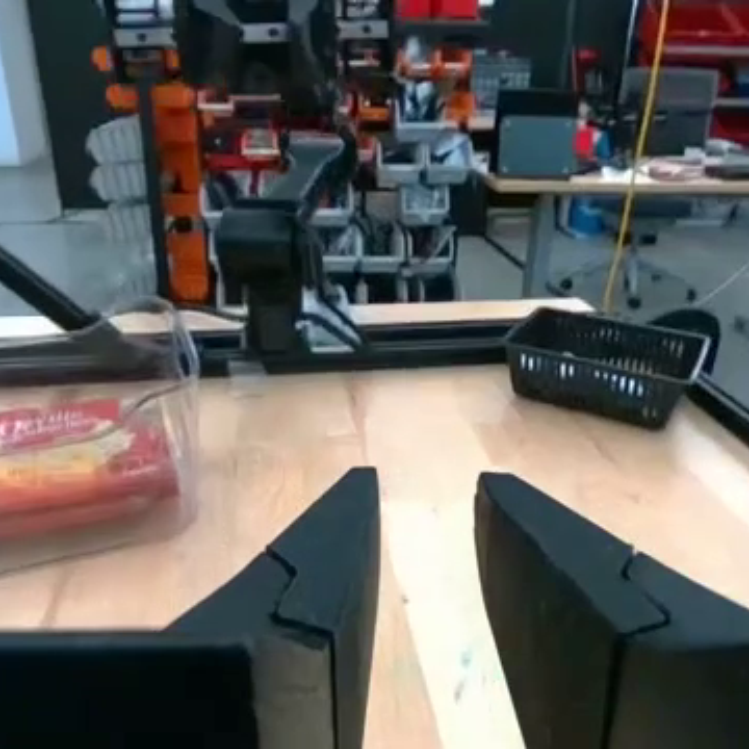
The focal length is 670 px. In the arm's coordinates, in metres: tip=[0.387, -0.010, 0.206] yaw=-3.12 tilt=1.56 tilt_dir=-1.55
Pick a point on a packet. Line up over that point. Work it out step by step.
Packet: pixel (34, 462)
Spot straight below the gripper: below the picture
Offset right in the picture ~ -0.197 m
Offset up in the picture ~ 0.238 m
Picture right, in the arm's axes = (cos(yaw), sin(yaw)) = (cos(-3.12), sin(-3.12)) = (-1.000, -0.022)
Picture up, in the arm's axes = (-sin(yaw), cos(yaw)) = (0.022, -1.000)
Move = offset right * picture right + offset up * picture up = -0.197 * (-1.000, -0.022) + 0.238 * (0.022, -1.000) = (0.202, -0.234) m
Goal = tip + move = (0.387, -0.010) + (0.202, -0.234) = (0.589, -0.244) m
Distance to move = sqrt(0.202**2 + (-0.234)**2) = 0.309 m
Lined up before moving (within 0.02 m)? 0.309 >= 0.02, so no
